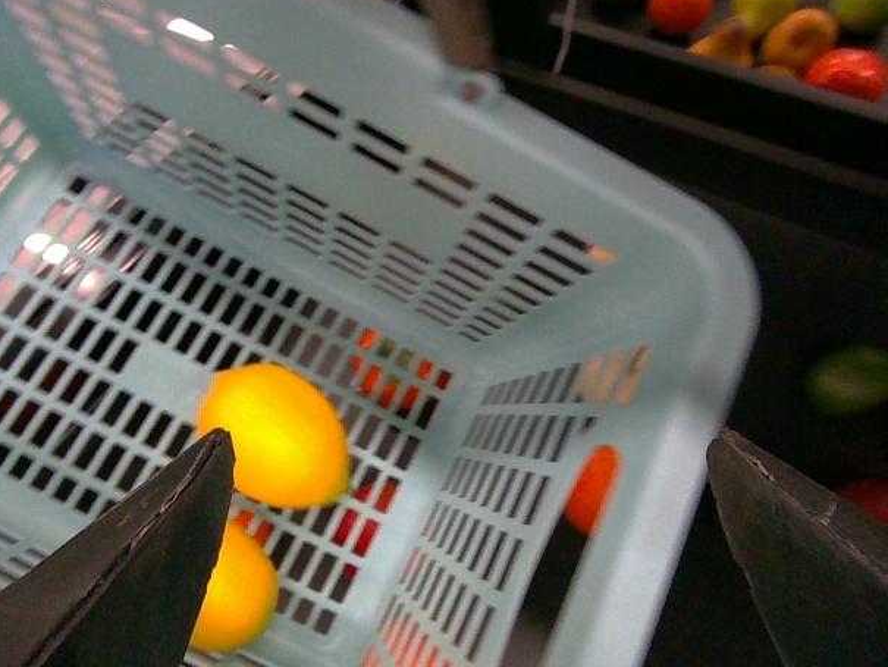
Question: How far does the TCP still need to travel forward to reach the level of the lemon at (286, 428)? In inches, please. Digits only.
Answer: 6.4

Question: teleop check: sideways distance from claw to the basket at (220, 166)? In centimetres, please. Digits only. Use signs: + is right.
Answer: -11.5

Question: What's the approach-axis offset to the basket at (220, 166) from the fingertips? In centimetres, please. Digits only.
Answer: 23.5

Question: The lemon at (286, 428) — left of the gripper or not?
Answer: Yes.

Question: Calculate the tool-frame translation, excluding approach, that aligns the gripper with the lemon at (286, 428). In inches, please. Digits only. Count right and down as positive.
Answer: [-3.1, 5.3]

